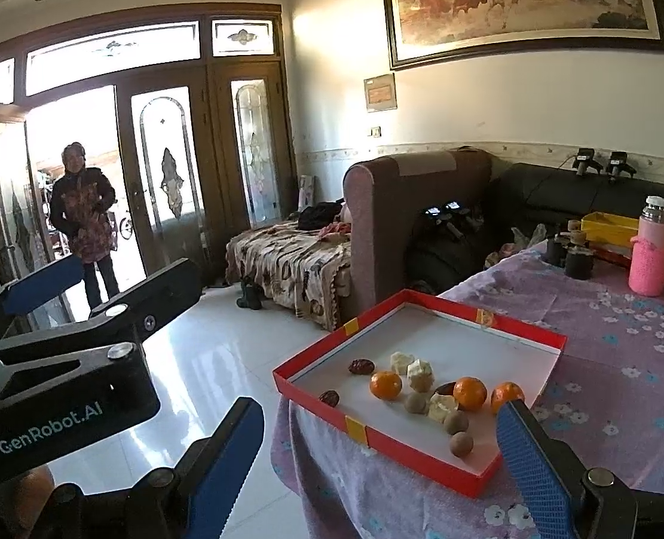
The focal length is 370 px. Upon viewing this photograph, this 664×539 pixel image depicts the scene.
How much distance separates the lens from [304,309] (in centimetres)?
220.9

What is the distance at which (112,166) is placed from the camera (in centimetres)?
260.4

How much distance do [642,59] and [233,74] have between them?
319.4 cm

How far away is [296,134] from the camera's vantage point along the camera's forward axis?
11.757 feet

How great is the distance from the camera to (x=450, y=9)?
6.209 feet

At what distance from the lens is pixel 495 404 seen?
0.315 meters

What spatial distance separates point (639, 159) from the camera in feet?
4.374

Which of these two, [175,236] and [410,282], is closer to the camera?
[410,282]

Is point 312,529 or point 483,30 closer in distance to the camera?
point 312,529

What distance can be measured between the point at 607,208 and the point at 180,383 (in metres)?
2.314

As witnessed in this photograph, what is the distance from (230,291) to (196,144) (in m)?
1.350

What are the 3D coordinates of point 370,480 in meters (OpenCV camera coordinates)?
(0.034, 0.204, 0.315)

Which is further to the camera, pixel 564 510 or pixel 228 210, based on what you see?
pixel 228 210

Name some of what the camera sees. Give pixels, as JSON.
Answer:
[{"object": "red-rimmed tray", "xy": [309, 390]}]

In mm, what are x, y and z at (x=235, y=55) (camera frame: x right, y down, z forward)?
(-970, -2040, 2993)

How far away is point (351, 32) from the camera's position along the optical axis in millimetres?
2645

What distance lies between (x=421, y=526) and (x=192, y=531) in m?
0.290

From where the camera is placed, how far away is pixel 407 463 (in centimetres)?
27.8
